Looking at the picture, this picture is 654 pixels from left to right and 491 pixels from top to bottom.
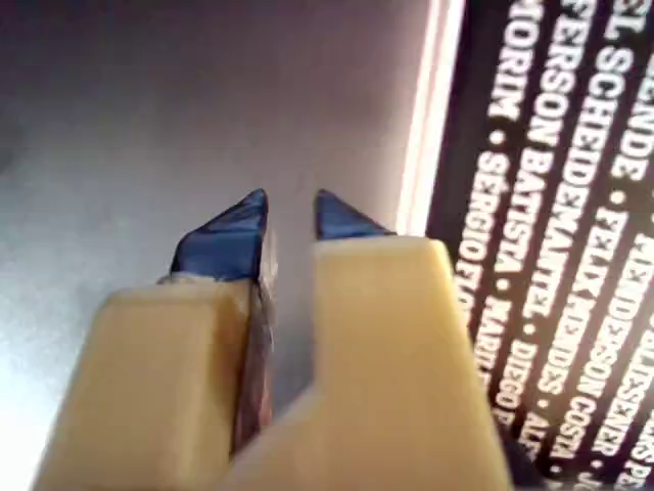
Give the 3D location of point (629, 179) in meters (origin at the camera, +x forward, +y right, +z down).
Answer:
(0.512, 0.294, -0.086)

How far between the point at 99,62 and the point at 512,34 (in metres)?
0.413

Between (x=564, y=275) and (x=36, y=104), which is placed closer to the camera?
(x=36, y=104)

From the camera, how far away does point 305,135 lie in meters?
0.347

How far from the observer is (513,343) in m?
0.655

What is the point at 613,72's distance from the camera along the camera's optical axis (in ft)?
1.570

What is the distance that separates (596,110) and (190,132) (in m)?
0.408

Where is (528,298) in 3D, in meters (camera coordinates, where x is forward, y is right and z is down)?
(0.619, 0.232, 0.038)

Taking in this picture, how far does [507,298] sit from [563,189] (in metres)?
0.150

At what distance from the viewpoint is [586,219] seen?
1.799 ft

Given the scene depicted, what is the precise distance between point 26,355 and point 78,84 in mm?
123

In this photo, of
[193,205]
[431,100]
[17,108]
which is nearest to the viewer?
[17,108]

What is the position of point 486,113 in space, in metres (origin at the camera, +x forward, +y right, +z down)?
(0.544, 0.160, -0.160)

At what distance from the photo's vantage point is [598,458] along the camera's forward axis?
0.675 meters

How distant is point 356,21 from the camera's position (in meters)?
0.347

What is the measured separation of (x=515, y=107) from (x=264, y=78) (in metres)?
0.325

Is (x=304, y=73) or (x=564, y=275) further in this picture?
(x=564, y=275)

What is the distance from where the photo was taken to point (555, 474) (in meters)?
0.720

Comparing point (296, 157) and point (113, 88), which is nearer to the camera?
point (113, 88)

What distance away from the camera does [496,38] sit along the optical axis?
1.665 ft

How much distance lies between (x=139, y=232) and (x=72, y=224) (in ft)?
0.121

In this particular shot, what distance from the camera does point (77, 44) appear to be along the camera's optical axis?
0.214 m

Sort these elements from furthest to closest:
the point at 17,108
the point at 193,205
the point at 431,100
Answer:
the point at 431,100 → the point at 193,205 → the point at 17,108
